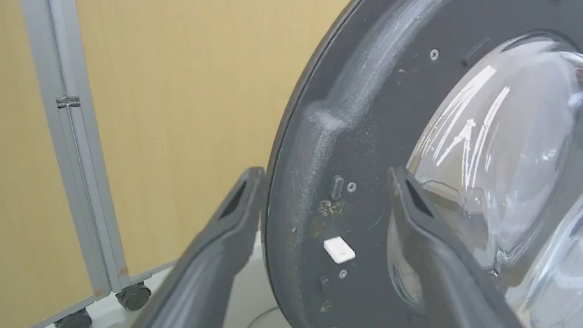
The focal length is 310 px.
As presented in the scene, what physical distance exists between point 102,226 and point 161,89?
301 mm

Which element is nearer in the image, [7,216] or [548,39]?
[548,39]

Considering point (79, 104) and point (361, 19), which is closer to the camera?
point (361, 19)

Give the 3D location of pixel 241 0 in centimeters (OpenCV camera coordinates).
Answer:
(-10.8, -34.9, 67.5)

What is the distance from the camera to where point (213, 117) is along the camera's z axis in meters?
0.739

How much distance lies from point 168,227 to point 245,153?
9.82 inches

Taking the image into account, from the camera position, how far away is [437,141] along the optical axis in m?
0.221

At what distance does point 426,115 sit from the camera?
21.5 cm

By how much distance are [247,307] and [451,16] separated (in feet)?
2.605

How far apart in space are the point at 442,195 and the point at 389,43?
0.116 metres

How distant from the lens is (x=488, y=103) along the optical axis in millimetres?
217

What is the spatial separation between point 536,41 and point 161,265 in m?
0.840

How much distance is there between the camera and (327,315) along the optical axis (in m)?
0.241

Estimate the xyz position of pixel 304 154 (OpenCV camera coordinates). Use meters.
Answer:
(0.008, -0.006, 0.199)

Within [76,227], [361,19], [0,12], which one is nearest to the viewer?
[361,19]

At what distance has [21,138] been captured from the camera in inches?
20.84

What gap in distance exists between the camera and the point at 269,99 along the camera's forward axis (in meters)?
0.813

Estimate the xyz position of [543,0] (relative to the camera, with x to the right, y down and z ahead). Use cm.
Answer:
(20.1, -13.2, 21.9)

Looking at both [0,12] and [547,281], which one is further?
[0,12]

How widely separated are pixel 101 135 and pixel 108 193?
0.119 metres

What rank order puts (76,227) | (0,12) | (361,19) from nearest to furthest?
(361,19)
(0,12)
(76,227)

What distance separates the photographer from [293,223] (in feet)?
0.671

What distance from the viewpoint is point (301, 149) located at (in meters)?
0.201
